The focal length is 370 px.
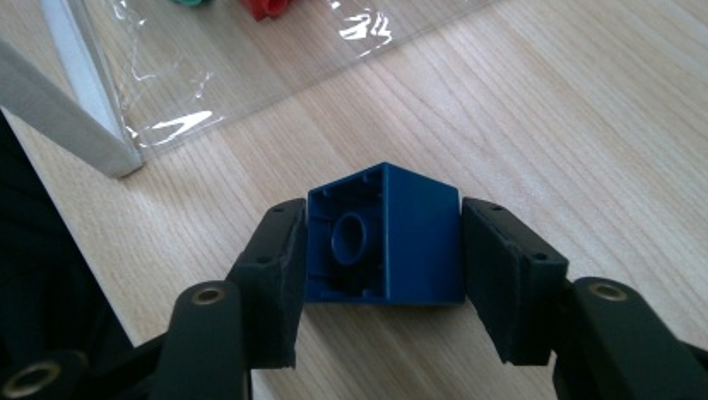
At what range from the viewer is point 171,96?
0.126 meters

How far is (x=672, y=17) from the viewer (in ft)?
0.430

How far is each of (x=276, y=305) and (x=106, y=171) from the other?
81mm

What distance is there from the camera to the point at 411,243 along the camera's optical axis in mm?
75

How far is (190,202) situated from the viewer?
11.6 cm

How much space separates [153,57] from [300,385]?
0.394 ft

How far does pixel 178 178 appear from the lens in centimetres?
11.8

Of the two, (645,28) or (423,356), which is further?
(645,28)

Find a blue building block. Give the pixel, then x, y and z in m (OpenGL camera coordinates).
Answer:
(392, 240), at (0.007, -0.008, -0.072)

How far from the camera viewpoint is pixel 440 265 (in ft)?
0.266

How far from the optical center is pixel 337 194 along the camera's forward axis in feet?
0.284

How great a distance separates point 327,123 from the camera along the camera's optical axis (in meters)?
0.123

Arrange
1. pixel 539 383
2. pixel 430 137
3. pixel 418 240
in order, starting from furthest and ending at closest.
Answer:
pixel 430 137 → pixel 539 383 → pixel 418 240

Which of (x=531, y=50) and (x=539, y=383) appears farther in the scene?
(x=531, y=50)

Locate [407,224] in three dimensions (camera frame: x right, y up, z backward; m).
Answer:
(0.011, -0.005, -0.076)

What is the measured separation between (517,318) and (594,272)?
0.058 metres

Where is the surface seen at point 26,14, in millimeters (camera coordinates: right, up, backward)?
(-122, 69, -137)
